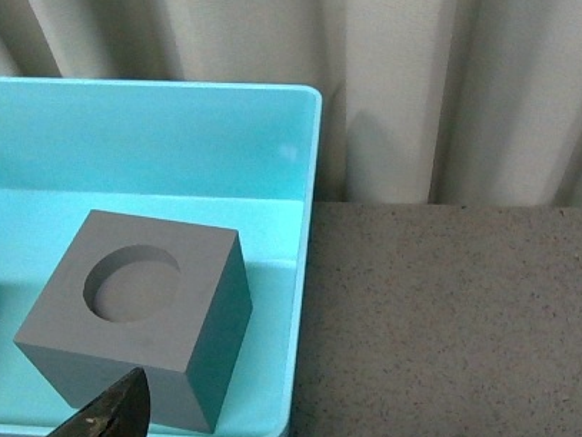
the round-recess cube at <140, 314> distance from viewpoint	0.299m
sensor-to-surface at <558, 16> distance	0.343m
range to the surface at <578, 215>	0.427m
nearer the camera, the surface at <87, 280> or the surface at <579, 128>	the surface at <87, 280>
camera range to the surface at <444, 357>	0.351m
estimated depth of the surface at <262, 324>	0.373m
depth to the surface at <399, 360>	0.352m
